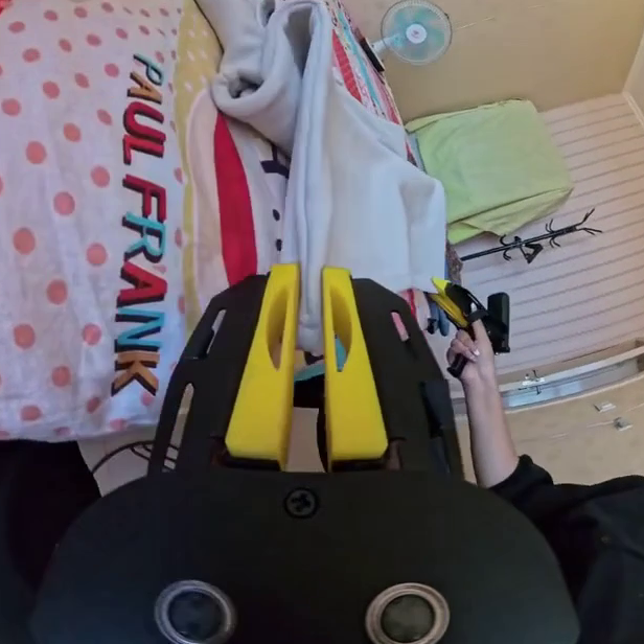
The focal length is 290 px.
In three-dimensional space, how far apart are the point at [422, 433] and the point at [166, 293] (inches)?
about 4.3 inches
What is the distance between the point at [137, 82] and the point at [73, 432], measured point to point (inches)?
about 6.5 inches
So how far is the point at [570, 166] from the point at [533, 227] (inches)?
about 27.7 inches
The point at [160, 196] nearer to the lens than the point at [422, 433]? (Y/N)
N
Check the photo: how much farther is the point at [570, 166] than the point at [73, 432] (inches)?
about 64.7 inches
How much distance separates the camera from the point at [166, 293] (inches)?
about 4.6 inches
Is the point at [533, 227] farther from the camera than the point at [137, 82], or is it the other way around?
the point at [533, 227]
